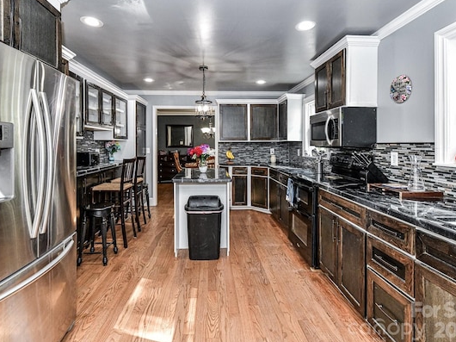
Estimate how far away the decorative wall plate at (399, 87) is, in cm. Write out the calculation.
Edge pixels: (401, 74), (401, 103)
Actual span ≈ 26.6 cm
Span in pixels = 103 − 74 = 29 px
Focal length ≈ 290 px
Distance = focal length × actual span / span in pixels = 290 × 26.6 / 29 = 266.0 cm
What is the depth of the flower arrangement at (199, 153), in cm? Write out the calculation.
Edge pixels: (188, 154), (214, 154)
Actual span ≈ 33.8 cm
Span in pixels = 214 − 188 = 26 px
Distance = focal length × actual span / span in pixels = 290 × 33.8 / 26 = 377.0 cm
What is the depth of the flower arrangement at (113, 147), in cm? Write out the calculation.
Edge pixels: (104, 147), (120, 147)
Actual span ≈ 28.9 cm
Span in pixels = 120 − 104 = 16 px
Distance = focal length × actual span / span in pixels = 290 × 28.9 / 16 = 523.8 cm
